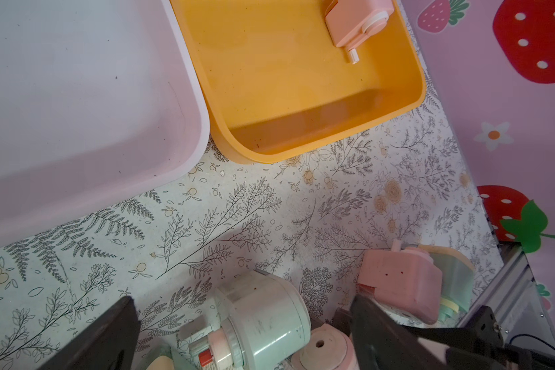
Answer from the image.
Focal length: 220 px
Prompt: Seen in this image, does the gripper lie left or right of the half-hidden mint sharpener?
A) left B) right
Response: A

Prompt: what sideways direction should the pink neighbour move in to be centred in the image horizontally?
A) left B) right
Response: A

